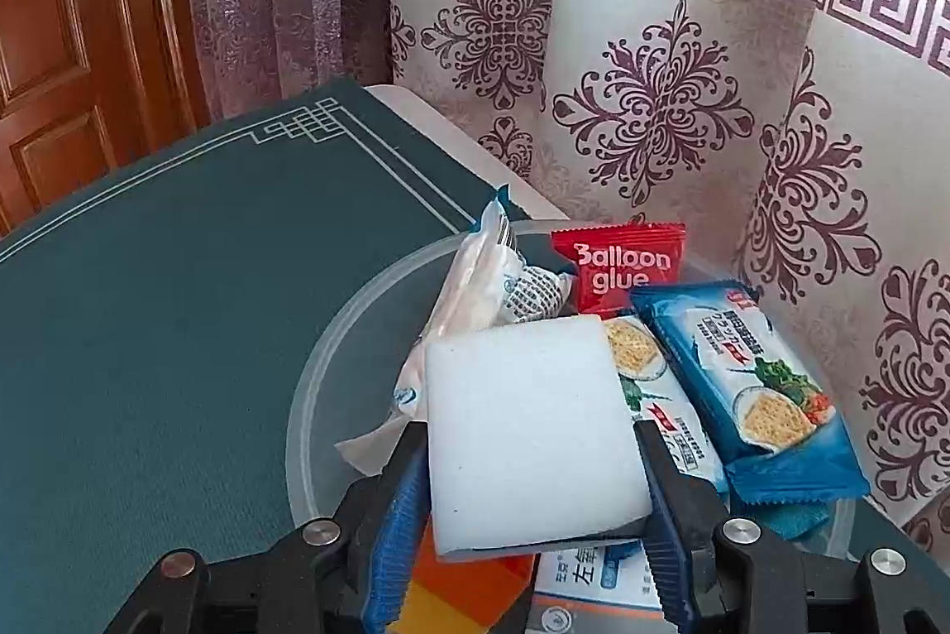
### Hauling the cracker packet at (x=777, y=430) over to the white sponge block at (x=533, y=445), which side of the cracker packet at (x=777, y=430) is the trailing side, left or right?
right

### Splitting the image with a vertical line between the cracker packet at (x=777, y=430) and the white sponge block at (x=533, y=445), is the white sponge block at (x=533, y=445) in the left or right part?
left

